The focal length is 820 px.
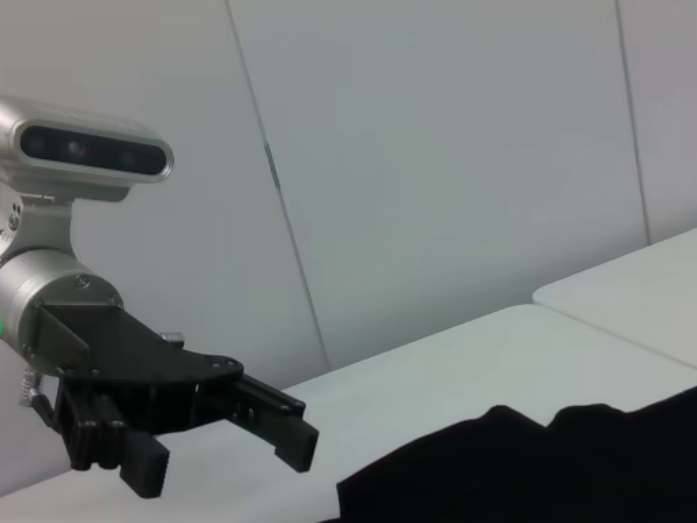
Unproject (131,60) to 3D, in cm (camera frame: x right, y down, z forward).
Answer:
(-19.4, -17.9, 74.4)

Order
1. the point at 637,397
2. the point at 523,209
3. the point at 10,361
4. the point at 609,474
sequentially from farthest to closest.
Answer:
the point at 523,209 → the point at 10,361 → the point at 637,397 → the point at 609,474

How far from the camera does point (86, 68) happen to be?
2.412 feet

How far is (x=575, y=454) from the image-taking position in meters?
0.547

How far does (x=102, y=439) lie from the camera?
1.162 feet

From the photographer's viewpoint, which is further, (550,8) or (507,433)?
(550,8)

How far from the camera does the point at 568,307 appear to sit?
0.809 metres

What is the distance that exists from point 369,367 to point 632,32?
44.3 cm

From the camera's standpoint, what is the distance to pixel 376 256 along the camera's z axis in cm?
85.7

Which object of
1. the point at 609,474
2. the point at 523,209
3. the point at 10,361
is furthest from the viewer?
the point at 523,209

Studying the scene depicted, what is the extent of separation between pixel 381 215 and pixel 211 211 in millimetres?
174

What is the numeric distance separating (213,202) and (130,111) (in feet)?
0.369

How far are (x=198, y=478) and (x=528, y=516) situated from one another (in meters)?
0.279

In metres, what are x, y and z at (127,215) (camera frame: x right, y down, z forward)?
(-0.208, -0.043, 0.777)

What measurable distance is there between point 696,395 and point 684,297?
0.199 metres

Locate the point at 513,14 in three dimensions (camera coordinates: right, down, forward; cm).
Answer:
(16.4, -24.5, 83.2)

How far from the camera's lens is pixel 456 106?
0.840 m

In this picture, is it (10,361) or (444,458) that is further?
(10,361)

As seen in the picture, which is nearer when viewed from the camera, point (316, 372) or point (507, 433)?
point (507, 433)

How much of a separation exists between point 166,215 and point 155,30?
16.8 cm

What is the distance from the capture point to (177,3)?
743 mm

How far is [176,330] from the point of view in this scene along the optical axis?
0.814 m

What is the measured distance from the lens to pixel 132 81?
74.9 centimetres
